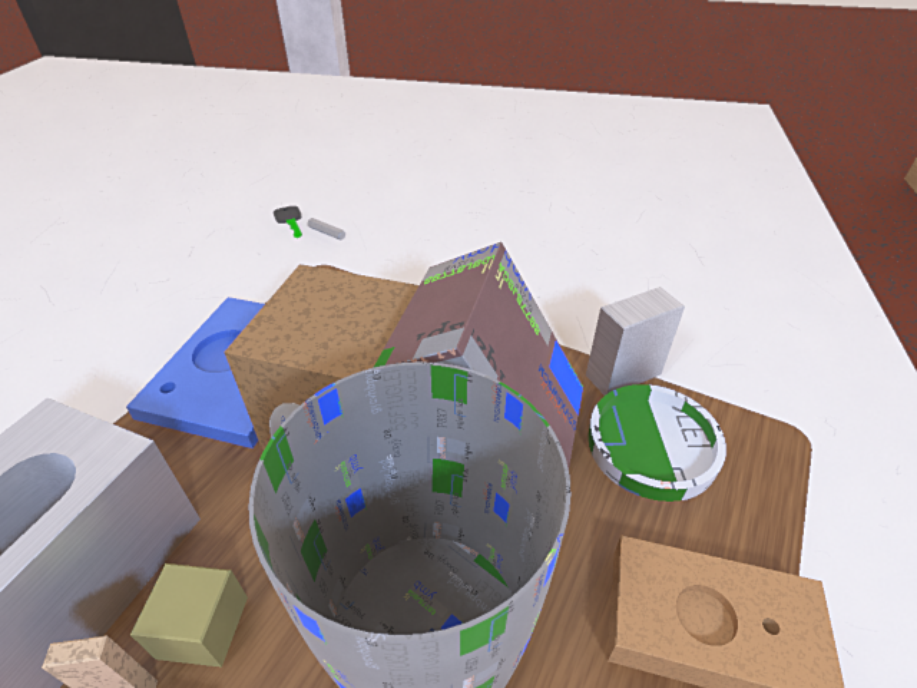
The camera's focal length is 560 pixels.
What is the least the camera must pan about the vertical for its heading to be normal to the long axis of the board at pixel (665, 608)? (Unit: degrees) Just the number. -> 15
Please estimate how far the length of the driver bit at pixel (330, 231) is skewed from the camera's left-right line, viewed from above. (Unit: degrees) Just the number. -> 34
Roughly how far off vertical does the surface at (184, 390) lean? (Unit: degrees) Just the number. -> 89
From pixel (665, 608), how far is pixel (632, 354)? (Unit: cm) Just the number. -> 14
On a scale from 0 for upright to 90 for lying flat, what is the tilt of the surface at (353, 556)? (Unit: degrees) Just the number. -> 6
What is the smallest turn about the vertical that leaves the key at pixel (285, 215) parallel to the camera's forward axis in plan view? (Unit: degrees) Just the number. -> 25
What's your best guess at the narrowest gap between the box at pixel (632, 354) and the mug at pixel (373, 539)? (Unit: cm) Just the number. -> 12
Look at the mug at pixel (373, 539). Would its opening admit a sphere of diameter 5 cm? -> Yes
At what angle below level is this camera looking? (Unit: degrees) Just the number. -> 43
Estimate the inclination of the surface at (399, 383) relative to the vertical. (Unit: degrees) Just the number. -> 0
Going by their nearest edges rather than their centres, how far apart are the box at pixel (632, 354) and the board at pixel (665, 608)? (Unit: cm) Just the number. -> 10
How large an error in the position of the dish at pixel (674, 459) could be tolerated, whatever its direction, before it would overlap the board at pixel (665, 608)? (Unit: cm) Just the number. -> 3
